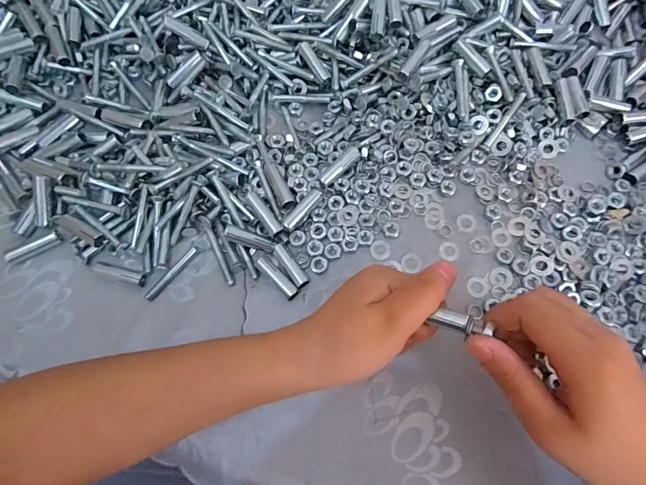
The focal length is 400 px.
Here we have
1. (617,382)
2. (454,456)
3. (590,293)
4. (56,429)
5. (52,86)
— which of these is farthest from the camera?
(52,86)

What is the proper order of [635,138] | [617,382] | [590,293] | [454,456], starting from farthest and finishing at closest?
[635,138], [590,293], [454,456], [617,382]

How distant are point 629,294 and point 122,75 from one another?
461 millimetres

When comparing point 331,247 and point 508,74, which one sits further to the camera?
point 508,74

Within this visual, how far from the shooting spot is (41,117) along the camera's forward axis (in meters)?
0.360

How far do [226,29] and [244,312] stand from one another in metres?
0.256

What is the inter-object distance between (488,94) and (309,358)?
0.909ft

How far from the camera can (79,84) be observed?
0.377 m

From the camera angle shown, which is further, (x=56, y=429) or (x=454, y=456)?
(x=454, y=456)

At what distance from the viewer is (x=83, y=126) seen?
0.352 metres

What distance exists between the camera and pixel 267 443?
10.61 inches

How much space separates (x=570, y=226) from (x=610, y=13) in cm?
23.2

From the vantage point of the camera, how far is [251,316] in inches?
11.72

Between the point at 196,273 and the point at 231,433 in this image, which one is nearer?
the point at 231,433

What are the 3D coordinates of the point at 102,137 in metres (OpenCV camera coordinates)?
(-0.189, -0.090, 0.342)

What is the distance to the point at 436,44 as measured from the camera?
35.5cm

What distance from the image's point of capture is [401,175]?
33.6 centimetres

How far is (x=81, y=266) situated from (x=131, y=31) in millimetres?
217

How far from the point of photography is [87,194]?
33.0cm

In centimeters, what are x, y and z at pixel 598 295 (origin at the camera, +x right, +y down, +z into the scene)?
(20.2, 3.9, 29.2)

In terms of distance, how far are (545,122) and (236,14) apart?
29.4cm

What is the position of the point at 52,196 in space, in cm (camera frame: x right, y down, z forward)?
(-21.7, -3.7, 32.1)

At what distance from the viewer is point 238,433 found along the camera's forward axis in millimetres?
270
